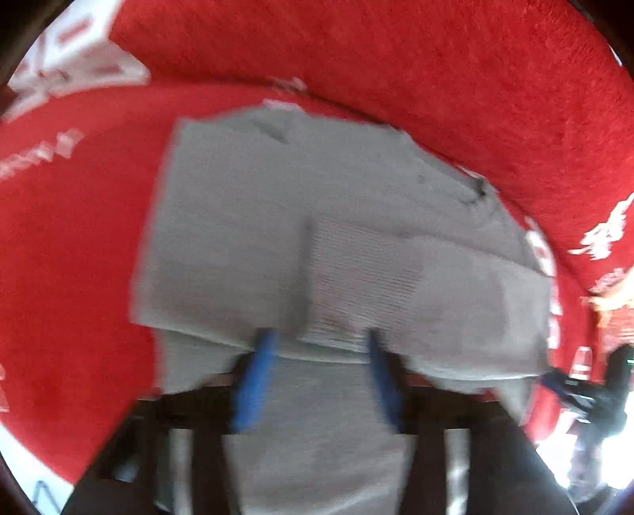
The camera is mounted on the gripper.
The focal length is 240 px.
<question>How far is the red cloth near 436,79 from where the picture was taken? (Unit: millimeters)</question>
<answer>133 millimeters</answer>
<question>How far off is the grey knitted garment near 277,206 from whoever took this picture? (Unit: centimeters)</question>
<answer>14.3 centimeters</answer>
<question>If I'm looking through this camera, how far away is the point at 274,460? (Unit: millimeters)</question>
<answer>107 millimeters</answer>
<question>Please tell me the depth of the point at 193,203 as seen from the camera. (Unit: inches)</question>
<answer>5.1 inches</answer>
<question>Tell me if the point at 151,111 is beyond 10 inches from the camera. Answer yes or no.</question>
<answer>no</answer>
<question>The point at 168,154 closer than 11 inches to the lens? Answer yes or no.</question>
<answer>yes</answer>
